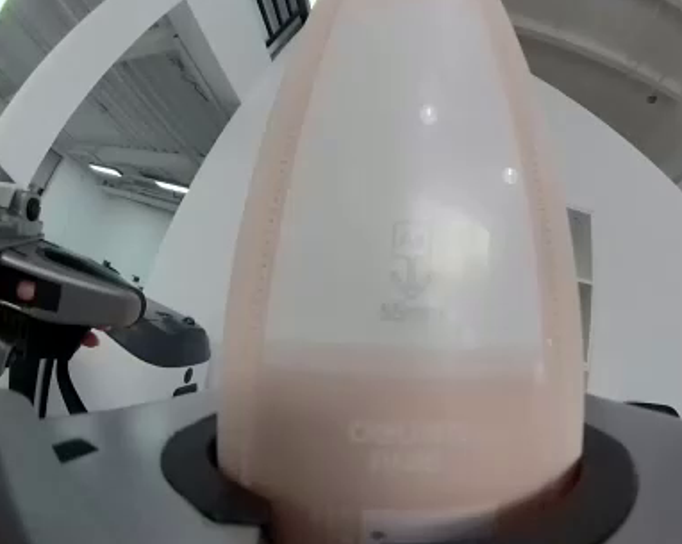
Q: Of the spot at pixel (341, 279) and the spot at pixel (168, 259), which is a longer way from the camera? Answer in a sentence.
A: I think the spot at pixel (168, 259).
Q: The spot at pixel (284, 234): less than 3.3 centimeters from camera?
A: No
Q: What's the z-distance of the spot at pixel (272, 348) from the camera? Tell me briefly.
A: 7.1 centimeters.
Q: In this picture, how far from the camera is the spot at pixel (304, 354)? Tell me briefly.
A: 7.0 centimeters.
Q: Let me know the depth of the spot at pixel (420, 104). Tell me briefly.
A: Roughly 7.7 centimeters.
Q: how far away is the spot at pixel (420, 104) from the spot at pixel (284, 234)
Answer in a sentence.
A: That's roughly 6.1 centimeters.
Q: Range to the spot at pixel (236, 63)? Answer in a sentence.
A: It's 134.5 centimeters away.
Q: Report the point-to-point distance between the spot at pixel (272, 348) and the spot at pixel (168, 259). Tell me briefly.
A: ~147.0 centimeters
